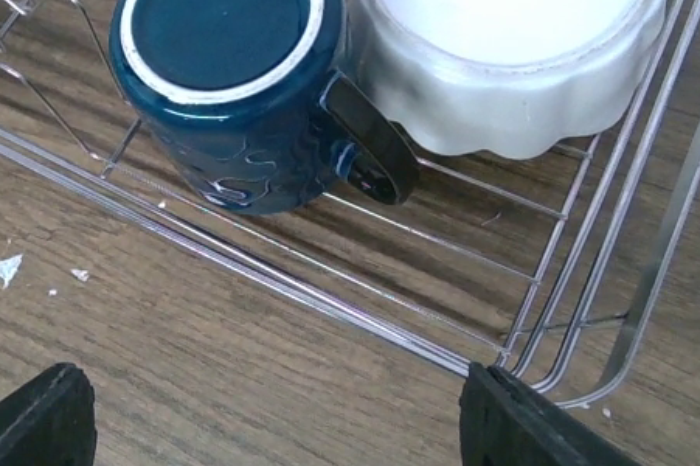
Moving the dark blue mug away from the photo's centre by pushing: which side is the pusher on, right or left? Right
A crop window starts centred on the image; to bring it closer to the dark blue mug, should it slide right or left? Left
